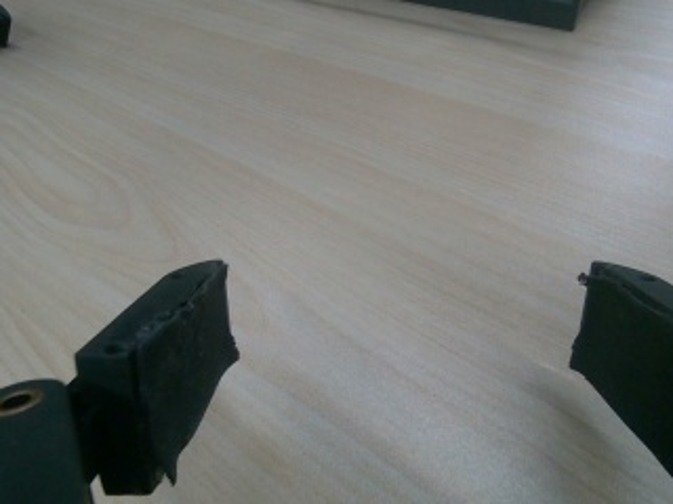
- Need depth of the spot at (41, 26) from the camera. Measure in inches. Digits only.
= 12.8
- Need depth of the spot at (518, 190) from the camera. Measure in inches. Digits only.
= 6.1
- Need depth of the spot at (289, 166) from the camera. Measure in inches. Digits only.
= 7.1
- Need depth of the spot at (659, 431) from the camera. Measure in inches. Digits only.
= 2.8
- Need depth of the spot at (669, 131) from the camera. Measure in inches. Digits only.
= 6.5
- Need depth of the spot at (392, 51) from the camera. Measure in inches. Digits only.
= 9.2
